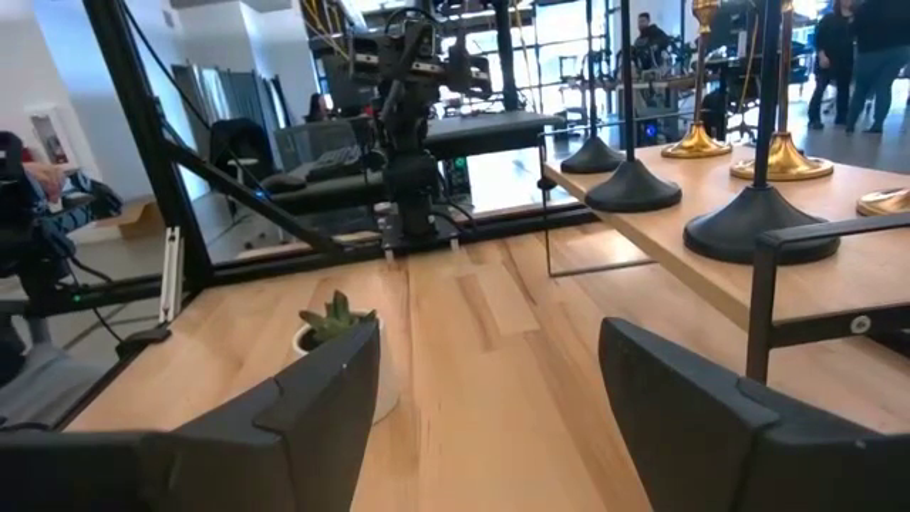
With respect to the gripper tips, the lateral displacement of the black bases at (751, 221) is 14cm right.
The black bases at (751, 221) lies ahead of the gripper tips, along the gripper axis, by 12cm.
